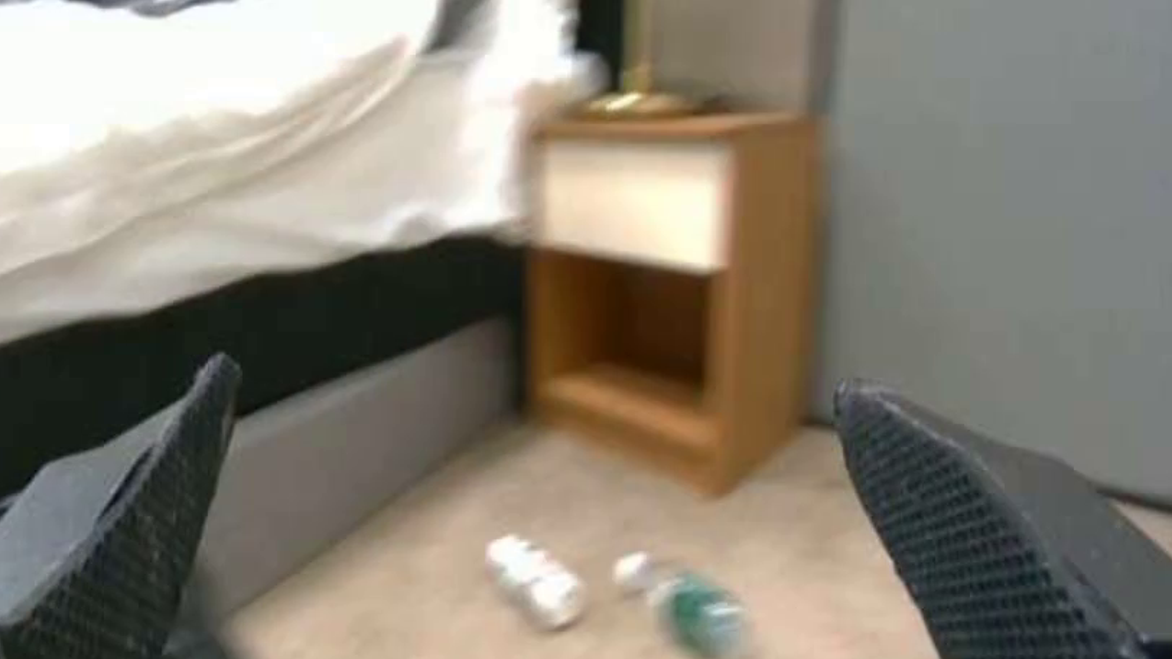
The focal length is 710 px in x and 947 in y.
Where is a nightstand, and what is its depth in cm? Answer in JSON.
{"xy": [670, 258], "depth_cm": 109.5}
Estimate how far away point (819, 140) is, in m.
1.241
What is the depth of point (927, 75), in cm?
112.3
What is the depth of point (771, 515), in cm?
107.9
